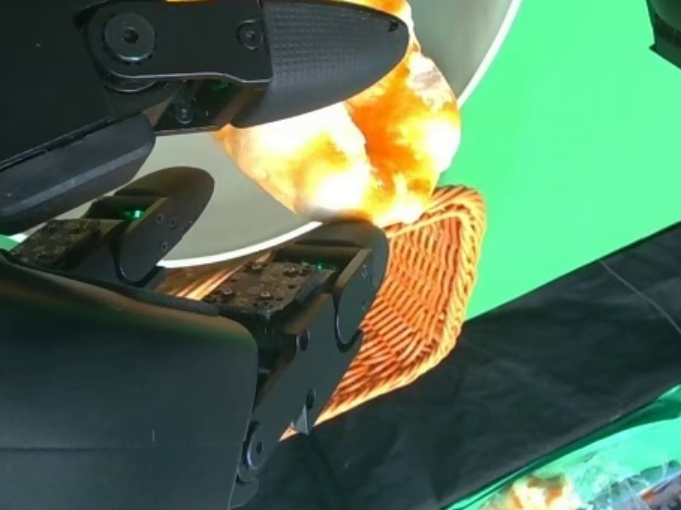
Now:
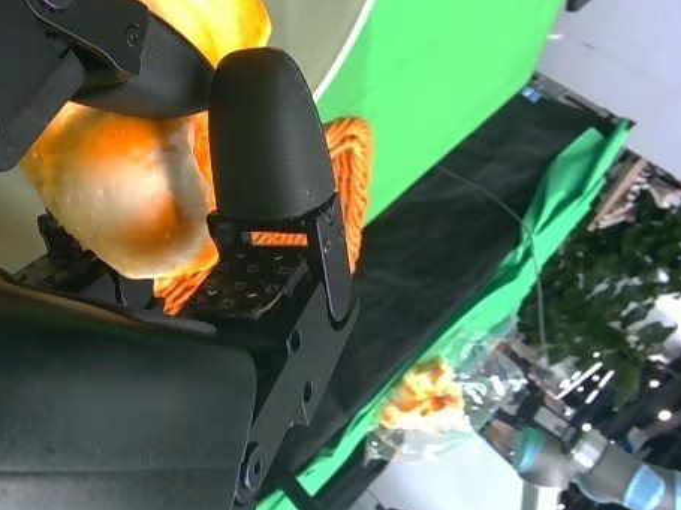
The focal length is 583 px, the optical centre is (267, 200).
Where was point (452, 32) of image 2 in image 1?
[628, 124]
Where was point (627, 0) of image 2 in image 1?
out of view
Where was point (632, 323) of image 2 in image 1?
out of view
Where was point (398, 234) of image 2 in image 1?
[543, 329]
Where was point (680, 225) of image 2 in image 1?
out of view
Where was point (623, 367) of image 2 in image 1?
out of view
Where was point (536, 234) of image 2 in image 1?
out of view
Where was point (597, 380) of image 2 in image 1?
out of view
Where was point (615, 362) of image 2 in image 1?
out of view
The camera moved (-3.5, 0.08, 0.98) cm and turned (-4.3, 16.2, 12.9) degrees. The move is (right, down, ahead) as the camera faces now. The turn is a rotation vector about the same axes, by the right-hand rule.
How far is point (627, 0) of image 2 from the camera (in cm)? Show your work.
In image 1: out of view, so can't triangulate
Estimated depth ~ 219.1 cm
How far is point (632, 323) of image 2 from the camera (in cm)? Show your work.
In image 1: out of view, so can't triangulate
Estimated depth ~ 405.6 cm
